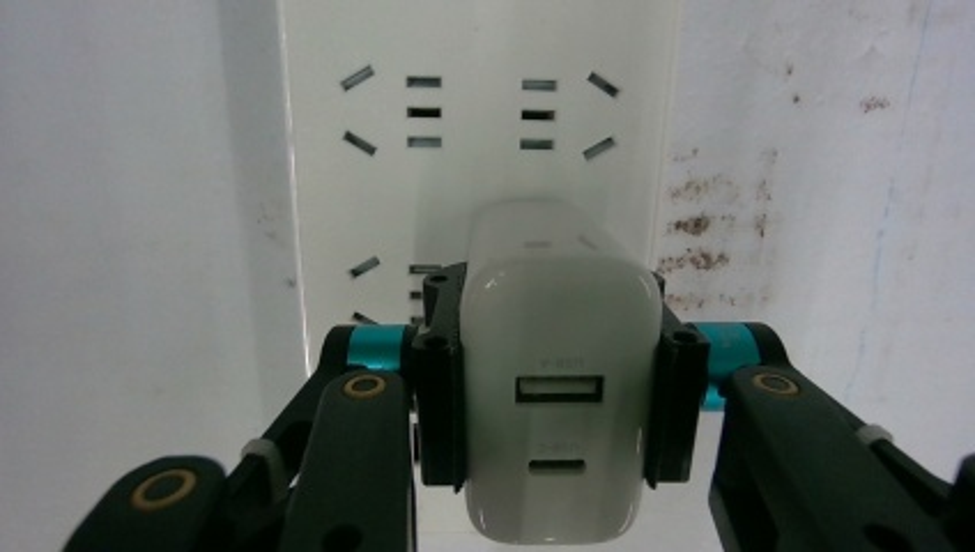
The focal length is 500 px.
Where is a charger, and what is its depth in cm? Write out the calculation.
Position in the image: (559, 300)
Opposite edges: (465, 372), (649, 372)
Span in pixels = 649 - 465 = 184 px
Actual span ≈ 2.9 cm
Distance from the camera = focal length × actual span / span in pixels = 500 × 2.9 / 184 = 7.9 cm
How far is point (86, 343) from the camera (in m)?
0.150
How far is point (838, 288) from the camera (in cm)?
15.6
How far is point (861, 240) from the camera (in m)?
0.153
